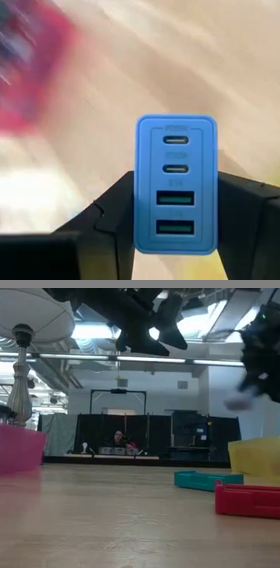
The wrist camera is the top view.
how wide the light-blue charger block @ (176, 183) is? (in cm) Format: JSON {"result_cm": 2.7}
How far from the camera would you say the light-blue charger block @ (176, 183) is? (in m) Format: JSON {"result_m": 0.082}
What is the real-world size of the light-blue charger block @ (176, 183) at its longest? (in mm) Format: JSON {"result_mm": 45}
